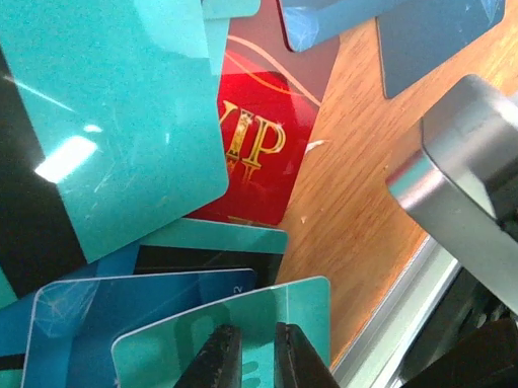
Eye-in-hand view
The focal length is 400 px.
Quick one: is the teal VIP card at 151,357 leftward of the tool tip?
Yes
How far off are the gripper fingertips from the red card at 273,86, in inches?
2.5
